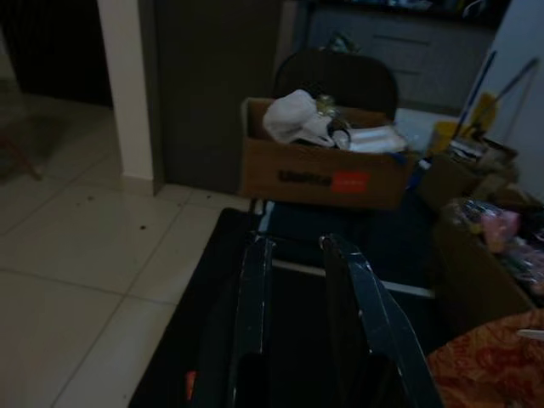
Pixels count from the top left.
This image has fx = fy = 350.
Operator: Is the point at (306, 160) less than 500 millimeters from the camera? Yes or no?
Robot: no
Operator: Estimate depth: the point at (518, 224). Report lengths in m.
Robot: 1.029 meters
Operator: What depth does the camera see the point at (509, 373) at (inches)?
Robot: 10.7 inches
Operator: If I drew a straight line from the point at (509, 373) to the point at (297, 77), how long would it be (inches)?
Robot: 40.1 inches
